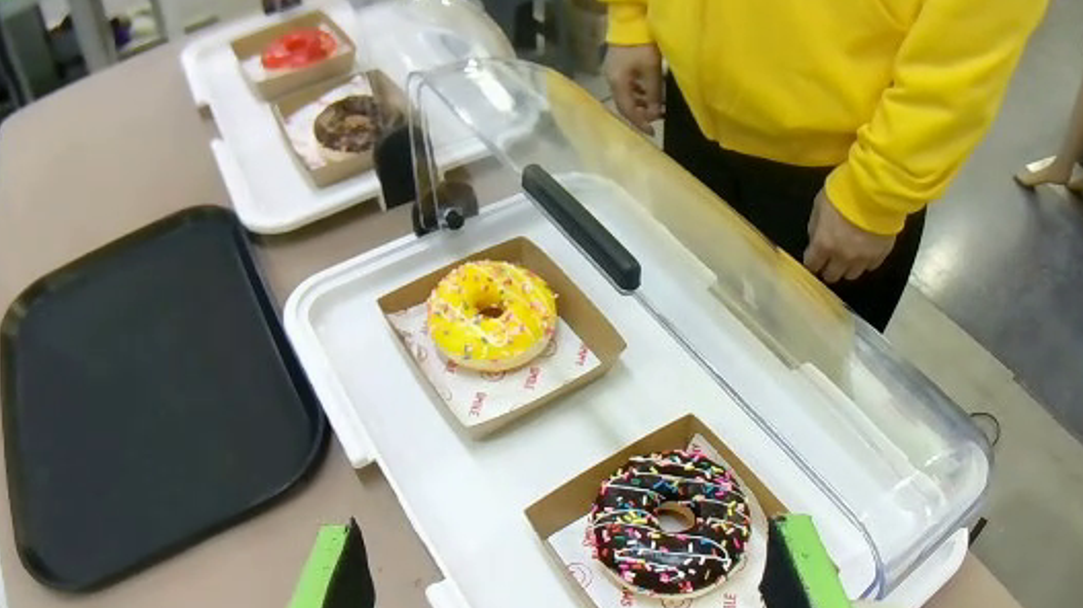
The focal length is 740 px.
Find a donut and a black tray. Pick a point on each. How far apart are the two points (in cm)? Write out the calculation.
Donut: at (656, 561), depth ≈ 40.0 cm
Black tray: at (163, 413), depth ≈ 48.8 cm
Difference in the image plane ≈ 37.0 cm
Depth difference = 48.8 − 40.0 = 8.8 cm
Straight-line distance = √(difference in the image plane² + depth difference²) = √(37.0² + 8.8²) = 38.0 cm
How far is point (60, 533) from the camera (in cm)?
41.1
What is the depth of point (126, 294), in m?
0.569
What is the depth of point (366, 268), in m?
0.573
